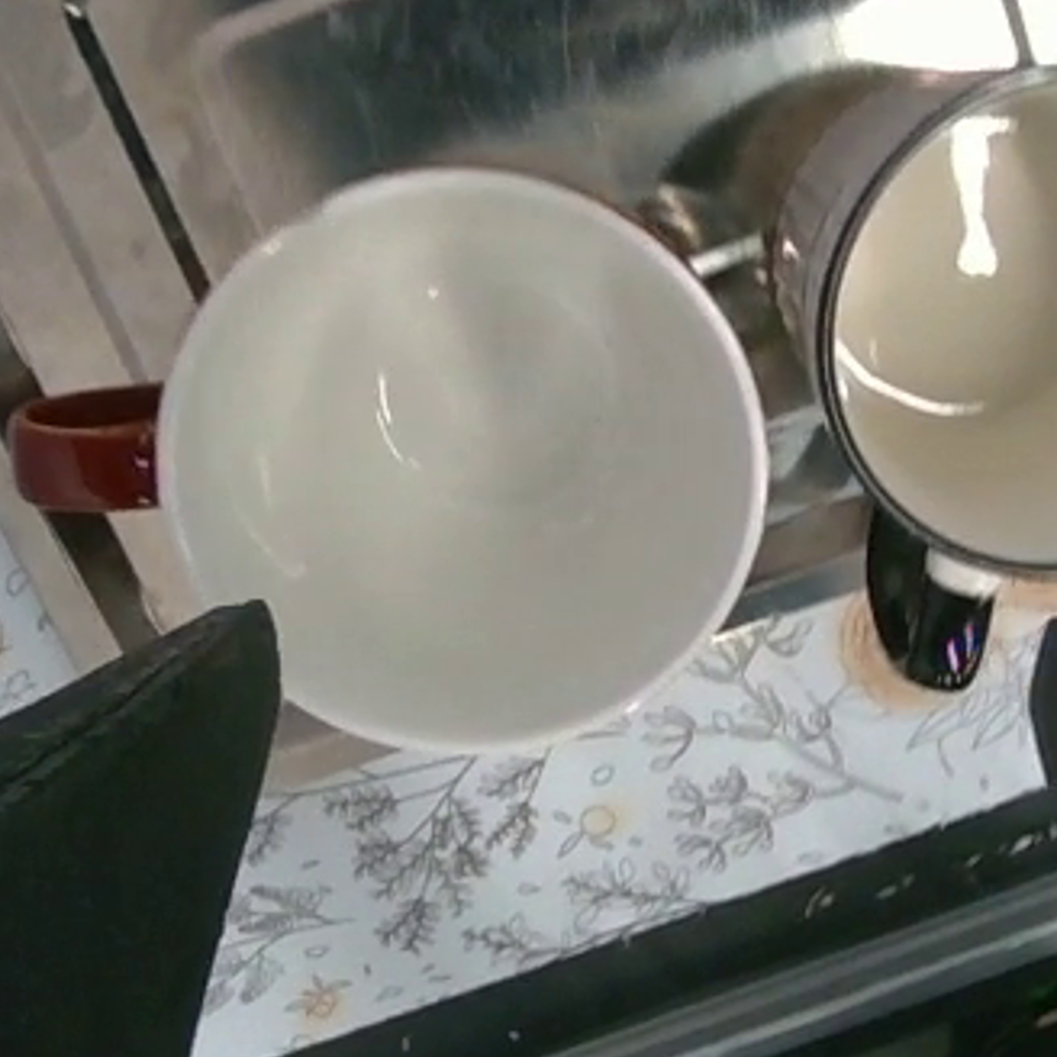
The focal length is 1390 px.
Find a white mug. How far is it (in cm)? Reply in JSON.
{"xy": [436, 446], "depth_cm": 31.4}
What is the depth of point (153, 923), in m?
0.114
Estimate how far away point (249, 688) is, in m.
0.140
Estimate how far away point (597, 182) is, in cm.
31.9
